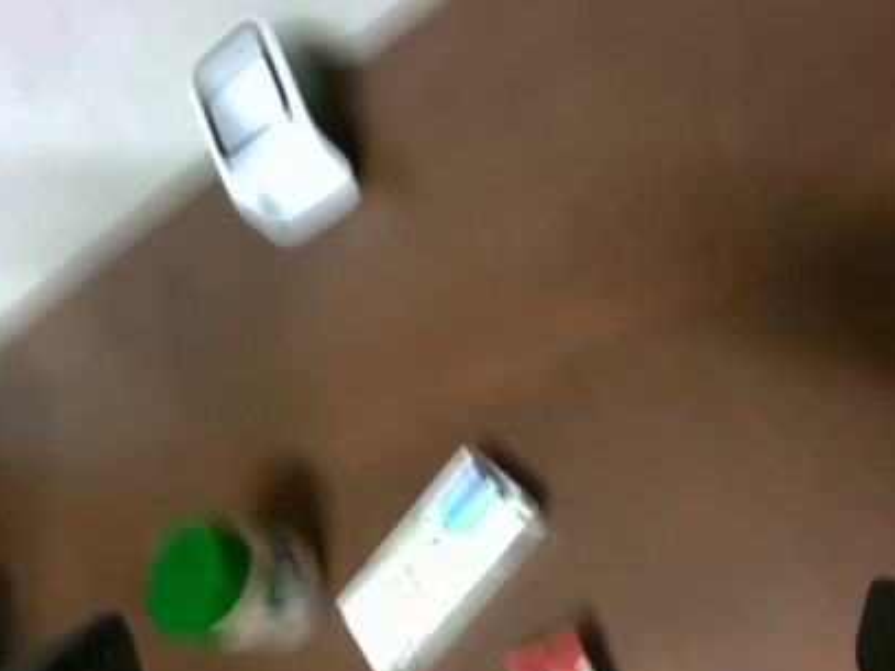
1. Would a sideways shift to the camera's right take the gripper away from or toward the bottle at pixel column 234, row 573?
A) away from
B) toward
A)
2. If a rail moved the gripper sideways until it reached the bottle at pixel column 234, row 573, would it carry the gripper right or left in the camera image?
A) left
B) right
A)
